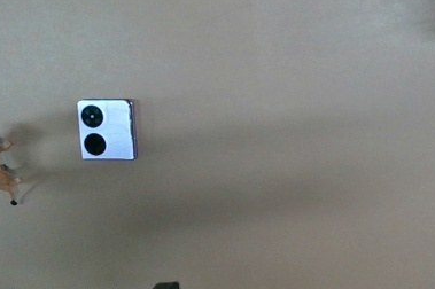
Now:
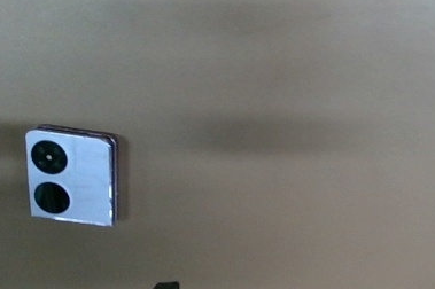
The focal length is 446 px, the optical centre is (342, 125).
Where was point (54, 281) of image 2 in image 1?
[98, 210]
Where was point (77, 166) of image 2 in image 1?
[109, 120]
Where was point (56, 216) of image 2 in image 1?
[98, 156]
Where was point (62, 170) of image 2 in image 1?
[100, 124]
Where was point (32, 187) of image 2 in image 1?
[83, 138]
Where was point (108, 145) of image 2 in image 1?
[128, 104]
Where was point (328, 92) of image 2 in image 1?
[259, 51]
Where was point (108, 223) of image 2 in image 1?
[131, 157]
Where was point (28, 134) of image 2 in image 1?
[79, 103]
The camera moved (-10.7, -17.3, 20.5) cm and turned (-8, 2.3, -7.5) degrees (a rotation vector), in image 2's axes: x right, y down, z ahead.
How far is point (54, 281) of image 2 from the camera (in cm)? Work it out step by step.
Same point in image 1: (98, 210)
Lens distortion: small
Corrected for the turn = (98, 210) rotated by (8, -2.3, 7.5) degrees = (72, 114)
Parallax in y = 114 - 281 = -167 px
Pixels from centre = 114 - 125 = -11 px
Depth = (focal length * move down - pixels from centre * move ahead) / parallax = (446 * (-17.3) - (-11) * 20.5) / (-167) = (-7715.8 - (-225.5)) / (-167) = -7490.3 / (-167) = 44.9 cm
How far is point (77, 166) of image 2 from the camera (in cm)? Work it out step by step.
Same point in image 1: (109, 120)
Lens distortion: small
Corrected for the turn = (109, 120) rotated by (8, -2.3, 7.5) degrees = (89, 24)
Parallax in y = 24 - 166 = -142 px
Pixels from centre = 24 - 125 = -101 px
Depth = (focal length * move down - pixels from centre * move ahead) / parallax = (446 * (-17.3) - (-101) * 20.5) / (-142) = (-7715.8 - (-2070.5)) / (-142) = -5645.3 / (-142) = 39.8 cm
